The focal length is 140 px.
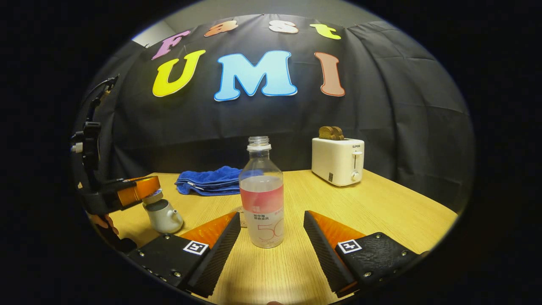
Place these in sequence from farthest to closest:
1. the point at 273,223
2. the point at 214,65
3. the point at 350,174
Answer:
the point at 214,65
the point at 350,174
the point at 273,223

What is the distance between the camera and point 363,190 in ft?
1.094

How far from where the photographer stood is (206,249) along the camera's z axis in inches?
2.43

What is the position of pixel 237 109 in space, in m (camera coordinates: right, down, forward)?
(-0.143, -0.219, 0.525)

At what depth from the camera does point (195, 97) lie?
0.502 meters

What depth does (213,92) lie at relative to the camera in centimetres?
50.4

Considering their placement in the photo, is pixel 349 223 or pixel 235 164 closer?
pixel 349 223

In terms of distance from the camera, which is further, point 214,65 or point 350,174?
point 214,65

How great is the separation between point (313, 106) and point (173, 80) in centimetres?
73.1

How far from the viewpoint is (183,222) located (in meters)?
0.226

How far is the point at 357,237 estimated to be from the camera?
7.3 centimetres

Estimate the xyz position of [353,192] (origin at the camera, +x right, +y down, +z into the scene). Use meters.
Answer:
(0.239, 0.120, 0.336)

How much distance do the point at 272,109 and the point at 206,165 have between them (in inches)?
16.07

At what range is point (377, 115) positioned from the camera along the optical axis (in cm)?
55.5

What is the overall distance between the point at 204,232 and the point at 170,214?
17.5 cm

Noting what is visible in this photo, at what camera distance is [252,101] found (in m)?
0.520

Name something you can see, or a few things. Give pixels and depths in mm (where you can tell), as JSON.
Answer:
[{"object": "water bottle", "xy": [261, 199]}, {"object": "lid", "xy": [153, 197]}, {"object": "teapot", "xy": [164, 216]}, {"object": "wooden table", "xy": [381, 212], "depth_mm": 210}]

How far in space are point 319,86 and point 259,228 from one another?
63.9cm
